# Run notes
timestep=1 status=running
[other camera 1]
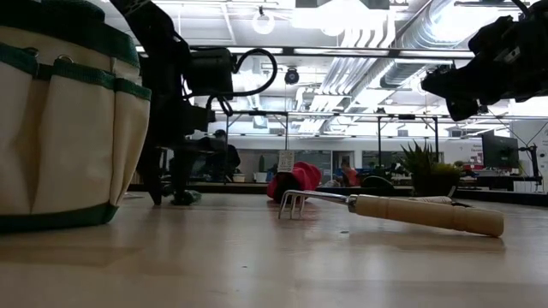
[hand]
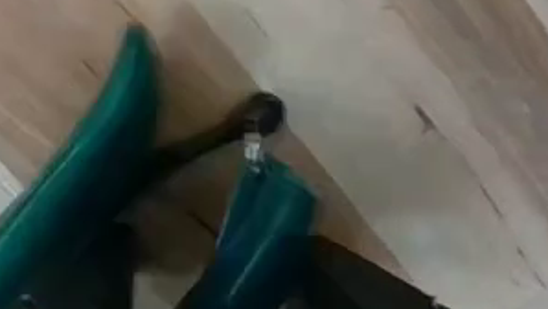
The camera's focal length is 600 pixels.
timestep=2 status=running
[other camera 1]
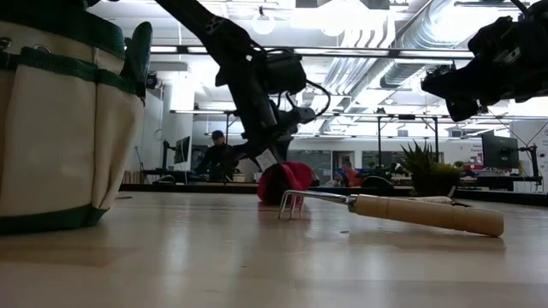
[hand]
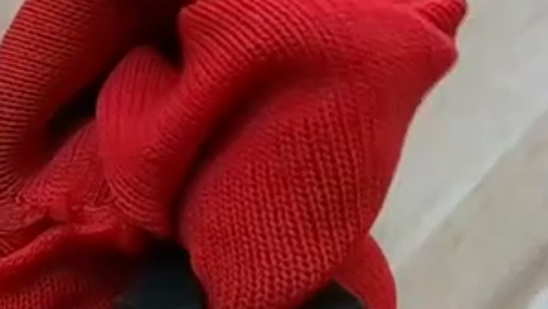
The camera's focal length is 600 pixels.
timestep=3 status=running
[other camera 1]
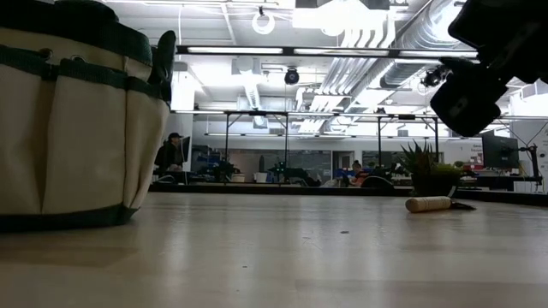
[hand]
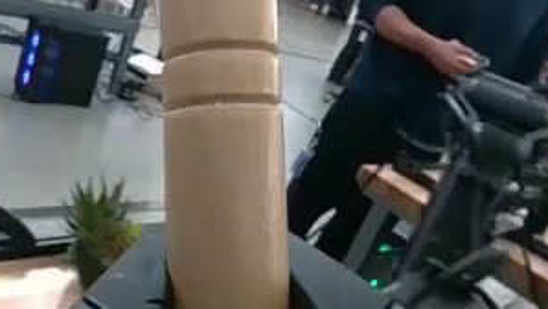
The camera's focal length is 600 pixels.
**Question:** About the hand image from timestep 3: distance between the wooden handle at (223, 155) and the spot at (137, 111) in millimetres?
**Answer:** 4118 mm

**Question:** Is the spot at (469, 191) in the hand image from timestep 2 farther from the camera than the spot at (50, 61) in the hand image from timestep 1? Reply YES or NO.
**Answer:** YES

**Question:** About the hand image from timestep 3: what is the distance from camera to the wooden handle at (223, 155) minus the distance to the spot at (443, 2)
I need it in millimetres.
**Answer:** -1709 mm

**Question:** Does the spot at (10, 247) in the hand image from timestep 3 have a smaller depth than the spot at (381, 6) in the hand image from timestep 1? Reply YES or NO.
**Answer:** NO

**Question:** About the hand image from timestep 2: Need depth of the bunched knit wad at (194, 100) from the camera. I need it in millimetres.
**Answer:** 77 mm

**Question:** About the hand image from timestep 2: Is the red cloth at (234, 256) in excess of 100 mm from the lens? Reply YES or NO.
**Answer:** NO

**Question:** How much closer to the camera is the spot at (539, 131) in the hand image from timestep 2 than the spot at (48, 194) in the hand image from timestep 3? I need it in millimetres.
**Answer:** 2397 mm

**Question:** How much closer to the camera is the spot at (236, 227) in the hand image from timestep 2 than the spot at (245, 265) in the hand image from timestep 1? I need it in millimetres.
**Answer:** 21 mm

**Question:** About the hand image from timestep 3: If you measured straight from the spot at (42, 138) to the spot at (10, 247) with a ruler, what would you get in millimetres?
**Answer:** 2541 mm

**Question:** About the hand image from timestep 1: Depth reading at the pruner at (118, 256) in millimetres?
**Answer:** 88 mm

